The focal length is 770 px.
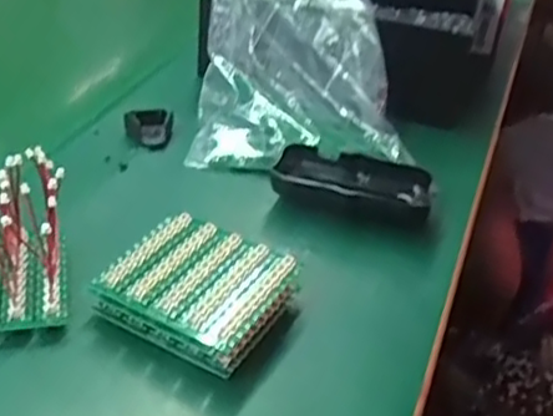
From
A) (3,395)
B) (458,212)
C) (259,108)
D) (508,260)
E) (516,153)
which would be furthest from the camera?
(508,260)

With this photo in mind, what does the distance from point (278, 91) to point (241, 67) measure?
37 mm

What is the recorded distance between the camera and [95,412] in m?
0.384

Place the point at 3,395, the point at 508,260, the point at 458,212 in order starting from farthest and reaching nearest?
the point at 508,260, the point at 458,212, the point at 3,395

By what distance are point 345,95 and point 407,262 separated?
6.33 inches

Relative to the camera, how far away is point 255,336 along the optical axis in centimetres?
40.5

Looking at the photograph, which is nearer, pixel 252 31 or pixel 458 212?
pixel 458 212

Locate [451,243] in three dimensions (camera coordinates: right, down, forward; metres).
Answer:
(0.116, 0.024, 0.509)

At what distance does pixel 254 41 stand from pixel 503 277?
692 millimetres

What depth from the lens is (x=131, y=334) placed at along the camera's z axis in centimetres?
41.8

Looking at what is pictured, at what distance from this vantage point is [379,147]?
1.908ft

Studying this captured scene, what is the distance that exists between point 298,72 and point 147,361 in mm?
287

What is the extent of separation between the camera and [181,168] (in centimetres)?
57.1

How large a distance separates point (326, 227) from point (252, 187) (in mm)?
68

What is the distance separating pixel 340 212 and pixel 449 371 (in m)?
0.446

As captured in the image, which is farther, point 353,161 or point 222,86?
point 222,86

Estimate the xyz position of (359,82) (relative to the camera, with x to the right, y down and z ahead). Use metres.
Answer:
(0.064, -0.097, 0.592)

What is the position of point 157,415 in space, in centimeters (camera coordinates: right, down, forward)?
(-5.8, 10.1, 38.0)

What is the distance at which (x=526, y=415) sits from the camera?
31.51 inches

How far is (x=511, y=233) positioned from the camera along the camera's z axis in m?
1.106

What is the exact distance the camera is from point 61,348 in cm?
41.8

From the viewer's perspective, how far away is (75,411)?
38.5 cm
